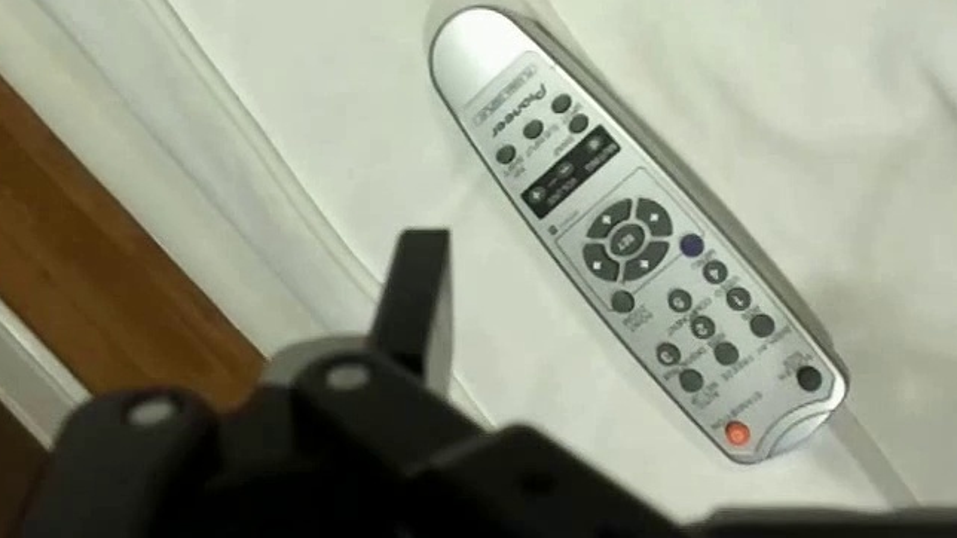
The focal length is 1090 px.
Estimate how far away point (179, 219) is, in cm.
48.4
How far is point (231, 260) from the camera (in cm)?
48.9
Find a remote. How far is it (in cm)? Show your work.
Pixel: (673, 275)
Endpoints: (450, 16), (809, 435)
Apparent size = sqrt((809 - 450)^2 + (435 - 16)^2) = 552 px
True size ≈ 17.0 cm
Depth = focal length * true size / apparent size = 1090 * 17.0 / 552 = 33.6 cm
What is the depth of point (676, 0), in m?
0.355
